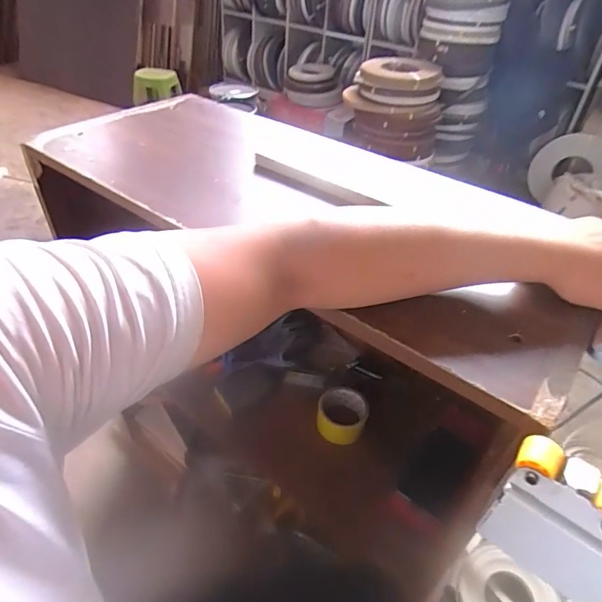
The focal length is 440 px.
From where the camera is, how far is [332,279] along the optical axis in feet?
1.198

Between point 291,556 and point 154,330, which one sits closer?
point 154,330

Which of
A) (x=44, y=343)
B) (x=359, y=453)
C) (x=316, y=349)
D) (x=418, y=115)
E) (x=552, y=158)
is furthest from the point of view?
(x=552, y=158)

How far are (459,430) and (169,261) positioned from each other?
2.088 ft

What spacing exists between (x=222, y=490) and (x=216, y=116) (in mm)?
688

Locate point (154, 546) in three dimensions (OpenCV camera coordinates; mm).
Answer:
(-250, 418, 743)

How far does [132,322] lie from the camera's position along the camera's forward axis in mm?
266

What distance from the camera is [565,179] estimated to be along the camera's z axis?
2.272m

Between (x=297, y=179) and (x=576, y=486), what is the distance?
1.660ft

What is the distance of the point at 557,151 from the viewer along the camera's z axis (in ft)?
8.131

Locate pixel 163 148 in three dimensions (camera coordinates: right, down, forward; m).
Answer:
(-0.221, -0.246, 0.703)

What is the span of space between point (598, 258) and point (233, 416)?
64.6 centimetres

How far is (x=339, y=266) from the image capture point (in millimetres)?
355

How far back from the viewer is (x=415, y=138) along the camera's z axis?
7.441 ft

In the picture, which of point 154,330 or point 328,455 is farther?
point 328,455

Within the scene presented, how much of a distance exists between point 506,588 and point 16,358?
1.210m

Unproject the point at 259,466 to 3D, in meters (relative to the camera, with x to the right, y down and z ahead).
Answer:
(-0.076, 0.304, 0.799)

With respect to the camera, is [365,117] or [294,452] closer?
[294,452]

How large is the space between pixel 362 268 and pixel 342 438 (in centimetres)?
47.9

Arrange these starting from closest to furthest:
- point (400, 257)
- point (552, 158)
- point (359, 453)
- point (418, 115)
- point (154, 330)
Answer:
point (154, 330)
point (400, 257)
point (359, 453)
point (418, 115)
point (552, 158)

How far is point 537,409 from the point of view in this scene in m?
0.337

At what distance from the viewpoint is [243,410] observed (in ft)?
2.736

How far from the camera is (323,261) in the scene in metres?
0.347
